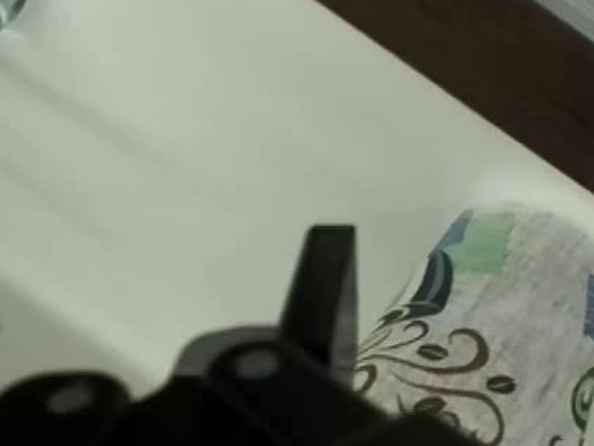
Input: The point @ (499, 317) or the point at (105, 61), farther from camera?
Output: The point at (105, 61).
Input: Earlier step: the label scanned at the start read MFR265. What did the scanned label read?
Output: MFR265
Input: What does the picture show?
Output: A black gripper is seen over a pale surface, next to a light item decorated with brown swirls.
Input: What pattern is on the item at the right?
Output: It has dark brown swirling scrolls with small bean-like shapes, plus patches of green and blue.
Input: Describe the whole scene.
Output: A dark gripper reaches in from the bottom over a smooth, pale surface with faint shadows. A whitish item with brown swirls and green and blue patches is at the lower right. A dark brown area crosses the top right corner, and a bit of something clear or glassy shows at the top left.
